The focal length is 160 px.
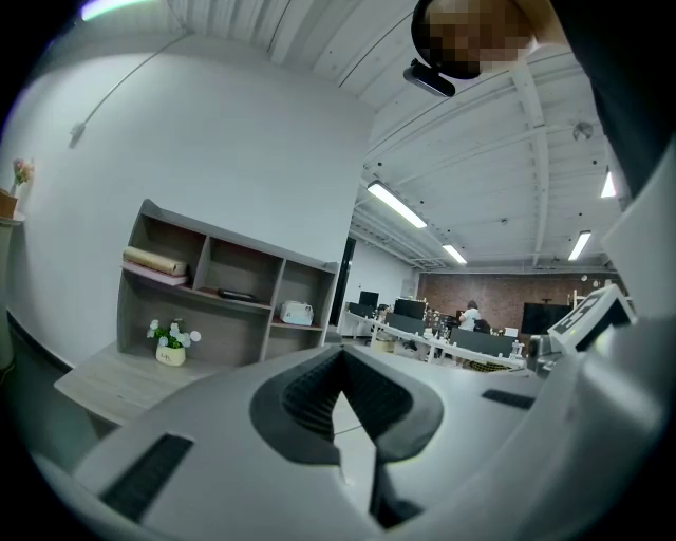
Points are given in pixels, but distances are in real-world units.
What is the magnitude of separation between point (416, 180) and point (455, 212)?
99.8 centimetres

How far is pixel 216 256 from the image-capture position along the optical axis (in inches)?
22.39

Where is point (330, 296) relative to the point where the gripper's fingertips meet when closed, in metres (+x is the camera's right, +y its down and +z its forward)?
(-0.052, 0.059, 0.635)

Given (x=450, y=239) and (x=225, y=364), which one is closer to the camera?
(x=225, y=364)

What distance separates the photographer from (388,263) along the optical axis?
4.525 meters

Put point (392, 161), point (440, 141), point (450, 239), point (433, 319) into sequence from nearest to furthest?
point (440, 141), point (392, 161), point (433, 319), point (450, 239)

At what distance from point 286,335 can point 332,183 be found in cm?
87.4

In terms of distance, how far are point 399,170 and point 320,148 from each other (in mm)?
1429

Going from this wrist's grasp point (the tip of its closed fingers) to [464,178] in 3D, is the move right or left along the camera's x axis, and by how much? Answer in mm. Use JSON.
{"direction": "right", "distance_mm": 1547}

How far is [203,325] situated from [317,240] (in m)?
0.674

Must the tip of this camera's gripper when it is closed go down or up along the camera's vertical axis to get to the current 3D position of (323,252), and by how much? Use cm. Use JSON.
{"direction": "up", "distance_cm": 16.5}

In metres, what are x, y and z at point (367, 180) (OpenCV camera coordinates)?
(0.375, -1.259, 1.960)

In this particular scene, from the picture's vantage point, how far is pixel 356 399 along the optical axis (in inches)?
3.44

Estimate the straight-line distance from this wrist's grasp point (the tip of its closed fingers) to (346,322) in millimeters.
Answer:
3843

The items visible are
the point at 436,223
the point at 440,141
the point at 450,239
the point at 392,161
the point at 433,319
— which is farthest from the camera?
the point at 450,239

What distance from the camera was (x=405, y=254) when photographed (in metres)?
4.454

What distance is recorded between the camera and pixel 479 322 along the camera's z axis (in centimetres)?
199.1

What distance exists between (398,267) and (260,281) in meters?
4.633

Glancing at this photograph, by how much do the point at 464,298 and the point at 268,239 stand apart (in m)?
5.062

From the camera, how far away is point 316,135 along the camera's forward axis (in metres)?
0.791

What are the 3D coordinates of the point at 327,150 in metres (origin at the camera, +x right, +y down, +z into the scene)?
(-0.070, -0.755, 0.838)

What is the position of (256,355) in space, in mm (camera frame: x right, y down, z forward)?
(-394, 393, 654)

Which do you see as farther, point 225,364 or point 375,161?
point 375,161

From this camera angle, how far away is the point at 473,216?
2108mm

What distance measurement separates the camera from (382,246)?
4111 millimetres

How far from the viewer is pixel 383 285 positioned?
4425mm

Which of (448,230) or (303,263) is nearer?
(303,263)
